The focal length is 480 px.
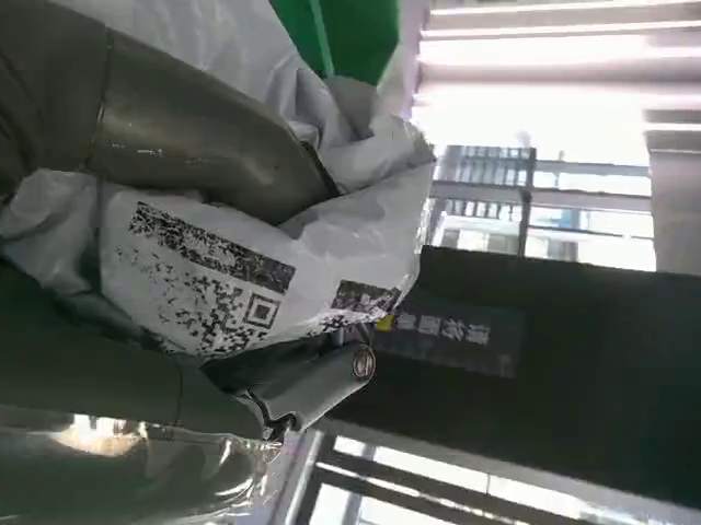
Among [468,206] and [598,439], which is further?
[468,206]

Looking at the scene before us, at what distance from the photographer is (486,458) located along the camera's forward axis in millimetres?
271

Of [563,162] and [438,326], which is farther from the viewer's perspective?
[563,162]

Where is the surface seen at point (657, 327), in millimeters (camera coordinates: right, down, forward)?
(192, 41, 301)

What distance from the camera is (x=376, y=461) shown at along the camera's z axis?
9.299 ft

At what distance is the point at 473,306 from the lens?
1.092ft

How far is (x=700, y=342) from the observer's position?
29.1 cm

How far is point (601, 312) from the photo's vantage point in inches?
12.36

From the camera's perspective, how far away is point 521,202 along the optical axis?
11.586 feet

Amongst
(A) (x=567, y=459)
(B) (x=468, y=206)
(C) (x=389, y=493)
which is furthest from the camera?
(B) (x=468, y=206)

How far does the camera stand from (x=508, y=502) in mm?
2649

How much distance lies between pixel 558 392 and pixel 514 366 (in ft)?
0.093

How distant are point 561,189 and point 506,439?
356.3 centimetres

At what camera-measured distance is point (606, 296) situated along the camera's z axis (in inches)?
12.62

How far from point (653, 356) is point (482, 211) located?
11.614 ft

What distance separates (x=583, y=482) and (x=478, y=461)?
55mm

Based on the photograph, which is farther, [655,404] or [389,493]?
[389,493]

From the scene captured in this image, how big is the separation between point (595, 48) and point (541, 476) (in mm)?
3457

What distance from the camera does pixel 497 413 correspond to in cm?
28.4

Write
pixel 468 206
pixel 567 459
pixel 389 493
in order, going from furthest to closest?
pixel 468 206 → pixel 389 493 → pixel 567 459

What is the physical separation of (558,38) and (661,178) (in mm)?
1129

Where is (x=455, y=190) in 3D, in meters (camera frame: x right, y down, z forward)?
(0.797, -0.550, 3.666)

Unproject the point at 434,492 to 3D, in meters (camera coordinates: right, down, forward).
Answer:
(0.481, 1.330, 2.727)
